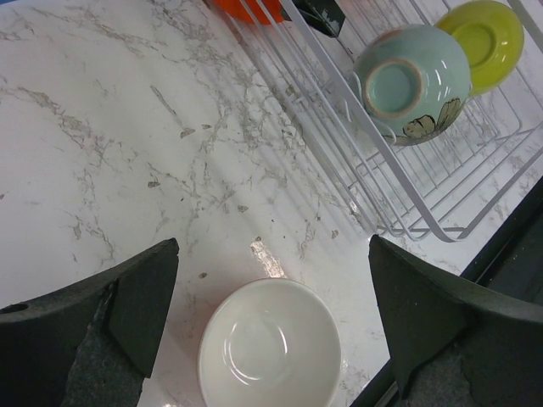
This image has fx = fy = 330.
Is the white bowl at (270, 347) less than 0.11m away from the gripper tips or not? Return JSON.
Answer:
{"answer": false}
